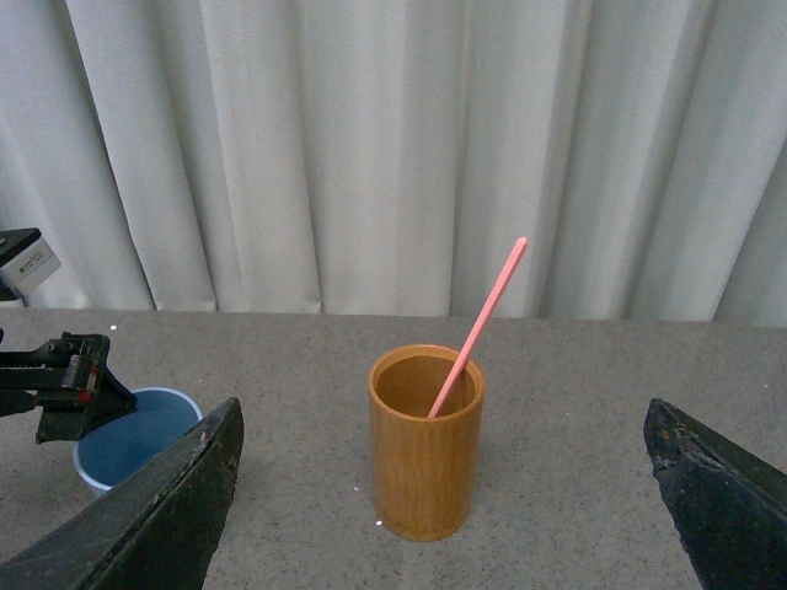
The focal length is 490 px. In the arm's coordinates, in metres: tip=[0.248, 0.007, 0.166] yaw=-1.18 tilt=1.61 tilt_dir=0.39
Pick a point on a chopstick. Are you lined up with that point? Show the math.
Chopstick: pixel (482, 322)
Where the gripper would land if it went straight down: below the picture
Gap right in the picture ≈ 0.052 m
Gap up in the picture ≈ 0.223 m
Picture right, in the arm's axes = (cos(yaw), sin(yaw)) = (cos(-1.18), sin(-1.18)) = (0.381, -0.925)
Picture up, in the arm's axes = (-sin(yaw), cos(yaw)) = (0.925, 0.381)
Move = gap right * picture right + gap up * picture up = 0.052 * (0.381, -0.925) + 0.223 * (0.925, 0.381) = (0.226, 0.037) m
New position = tip + move = (0.248, 0.007) + (0.226, 0.037) = (0.474, 0.044) m
Length of the move = sqrt(0.226^2 + 0.037^2) = 0.229 m
Lined up (within 0.02 m)? 0.229 >= 0.02, so no
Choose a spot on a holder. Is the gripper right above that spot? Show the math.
Holder: pixel (427, 449)
Where the gripper would land if it went straight down: below the picture
Gap right in the picture ≈ 0.009 m
Gap up in the picture ≈ 0.159 m
Picture right, in the arm's axes = (cos(yaw), sin(yaw)) = (cos(-1.18), sin(-1.18)) = (0.381, -0.925)
Picture up, in the arm's axes = (-sin(yaw), cos(yaw)) = (0.925, 0.381)
Move = gap right * picture right + gap up * picture up = 0.009 * (0.381, -0.925) + 0.159 * (0.925, 0.381) = (0.151, 0.052) m
New position = tip + move = (0.248, 0.007) + (0.151, 0.052) = (0.399, 0.059) m
Length of the move = sqrt(0.151^2 + 0.052^2) = 0.160 m
Lined up (within 0.02 m)? 0.160 >= 0.02, so no
